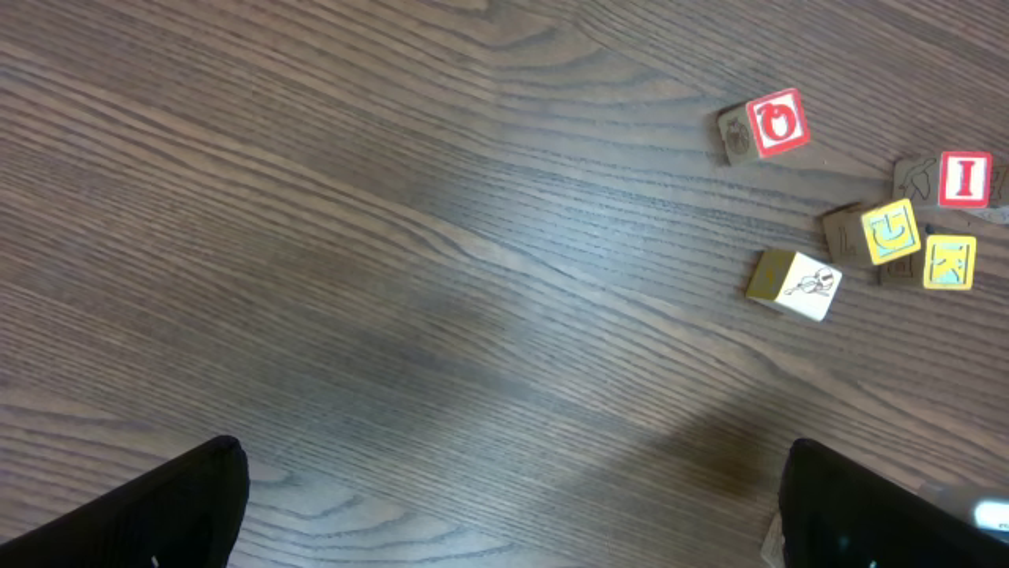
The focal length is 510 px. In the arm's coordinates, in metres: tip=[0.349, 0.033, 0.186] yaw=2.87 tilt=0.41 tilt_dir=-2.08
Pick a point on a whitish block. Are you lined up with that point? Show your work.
Whitish block: at (793, 283)
Spot straight below the gripper: (467, 326)
Offset right in the image ≈ 0.172 m
Offset up in the image ≈ 0.027 m
Image right, in the arm's axes = (cos(yaw), sin(yaw)) = (cos(2.87), sin(2.87)) = (-0.963, 0.268)
Image up, in the arm's axes = (-sin(yaw), cos(yaw)) = (-0.268, -0.963)
Move = offset right * image right + offset up * image up = 0.172 * (-0.963, 0.268) + 0.027 * (-0.268, -0.963) = (-0.173, 0.020) m
Goal = tip + move = (0.349, 0.033) + (-0.173, 0.020) = (0.176, 0.053) m
Length of the move = sqrt((-0.173)^2 + 0.020^2) = 0.174 m
Lined up (within 0.02 m)? 0.174 >= 0.02, so no
